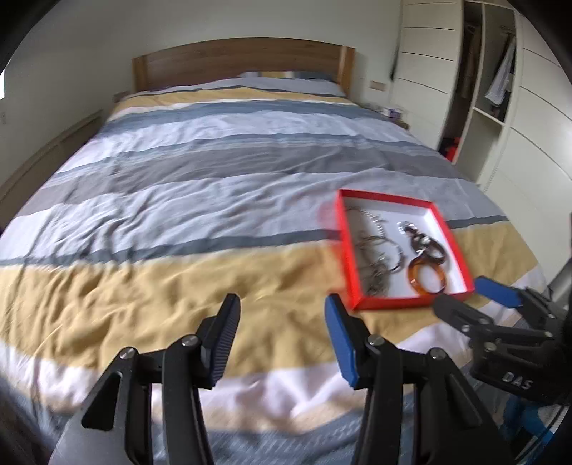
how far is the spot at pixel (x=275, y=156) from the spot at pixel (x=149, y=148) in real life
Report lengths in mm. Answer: 421
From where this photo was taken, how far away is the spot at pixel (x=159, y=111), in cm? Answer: 94.2
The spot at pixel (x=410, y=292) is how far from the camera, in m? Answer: 0.269
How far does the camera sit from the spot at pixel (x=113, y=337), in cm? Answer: 18.2
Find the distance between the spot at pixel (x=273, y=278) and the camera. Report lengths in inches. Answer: 10.4
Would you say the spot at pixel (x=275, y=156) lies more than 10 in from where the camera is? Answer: Yes.
